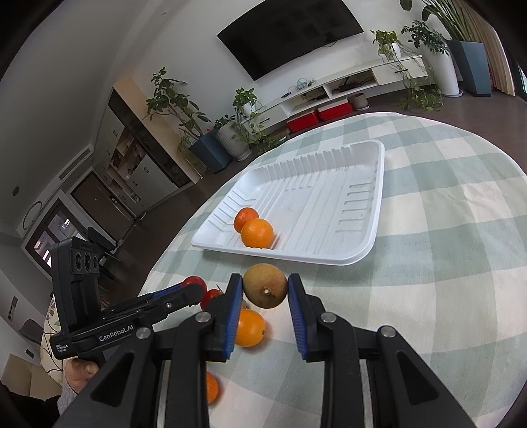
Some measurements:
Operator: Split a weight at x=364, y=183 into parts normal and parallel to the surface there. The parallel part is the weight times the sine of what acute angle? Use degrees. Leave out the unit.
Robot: 2
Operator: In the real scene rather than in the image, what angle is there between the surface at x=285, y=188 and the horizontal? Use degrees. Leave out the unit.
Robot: 0
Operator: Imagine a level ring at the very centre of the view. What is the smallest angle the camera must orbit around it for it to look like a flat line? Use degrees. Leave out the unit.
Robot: 29
